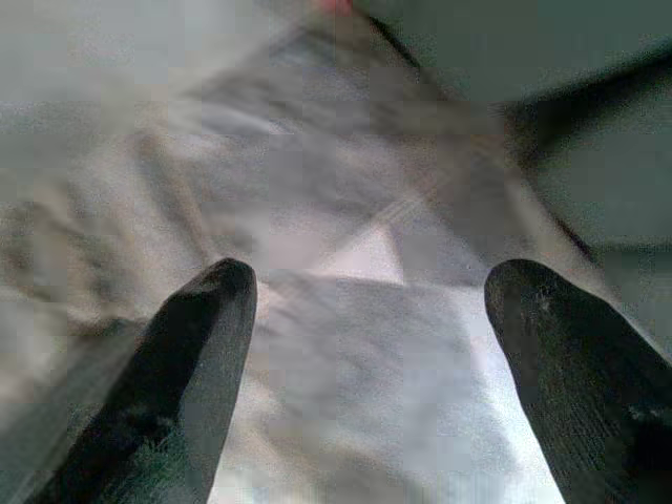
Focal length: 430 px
1. Let me know the depth of point (226, 114). Use centimetres.
Relative to the camera, point (226, 114) sits at a depth of 60.4 centimetres.
2. Quick one: depth of point (592, 374) in centimetres?
The scene depth at point (592, 374) is 6.2 centimetres.
3. Determine the distance from point (356, 284) to point (117, 229). Use centimetres.
The vector from point (356, 284) to point (117, 229) has a length of 34.5 centimetres.
4. the depth at point (259, 427) in centimetres?
From the viewpoint of this photo, point (259, 427) is 61.9 centimetres away.
5. Taking depth into account, what's the distance between point (226, 114) and point (585, 275) in centimetres?
The distance of point (226, 114) from point (585, 275) is about 66.4 centimetres.
6. If you measured from the camera, would point (585, 275) or point (356, 284) be closer?
Between point (585, 275) and point (356, 284), the one closer to the camera is point (356, 284).
